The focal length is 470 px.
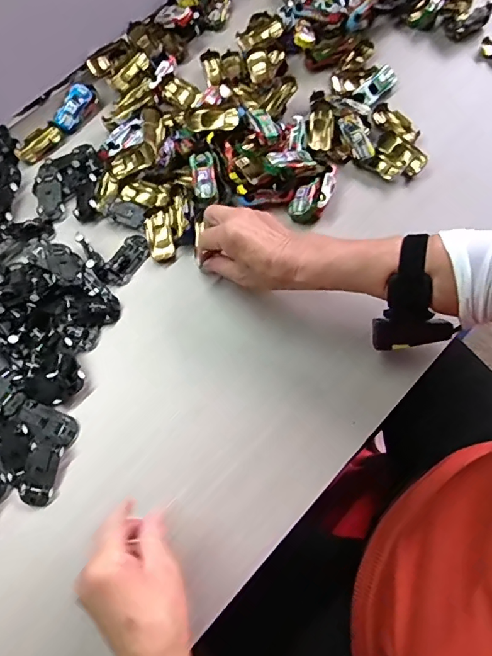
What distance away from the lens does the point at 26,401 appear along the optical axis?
1.544 ft

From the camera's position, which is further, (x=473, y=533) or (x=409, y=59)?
(x=409, y=59)

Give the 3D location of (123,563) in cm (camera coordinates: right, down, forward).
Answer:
(-8.6, 16.5, 33.3)

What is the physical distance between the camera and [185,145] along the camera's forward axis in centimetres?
54.5

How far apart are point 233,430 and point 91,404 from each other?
148 mm

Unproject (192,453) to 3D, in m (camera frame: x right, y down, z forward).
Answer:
(-0.051, 0.119, 0.448)

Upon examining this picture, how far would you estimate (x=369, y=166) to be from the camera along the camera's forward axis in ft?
1.82

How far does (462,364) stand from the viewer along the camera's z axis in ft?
2.10

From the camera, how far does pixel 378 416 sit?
0.46 meters

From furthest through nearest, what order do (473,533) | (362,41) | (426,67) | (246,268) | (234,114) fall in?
(426,67) → (362,41) → (234,114) → (246,268) → (473,533)

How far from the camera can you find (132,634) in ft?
1.02

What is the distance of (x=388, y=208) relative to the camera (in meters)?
0.56

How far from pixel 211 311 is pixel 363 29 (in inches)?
17.50

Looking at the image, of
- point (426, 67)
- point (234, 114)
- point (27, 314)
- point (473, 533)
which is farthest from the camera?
point (426, 67)

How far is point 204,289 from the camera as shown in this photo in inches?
20.27

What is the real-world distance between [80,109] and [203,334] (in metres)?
0.35

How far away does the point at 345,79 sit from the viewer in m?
0.59

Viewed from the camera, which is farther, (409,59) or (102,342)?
(409,59)

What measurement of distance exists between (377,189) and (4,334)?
443 millimetres

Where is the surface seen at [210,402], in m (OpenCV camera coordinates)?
(-0.036, 0.075, 0.474)

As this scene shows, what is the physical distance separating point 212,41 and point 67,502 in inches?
24.73

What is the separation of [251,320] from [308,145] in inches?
8.91

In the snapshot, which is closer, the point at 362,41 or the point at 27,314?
the point at 27,314
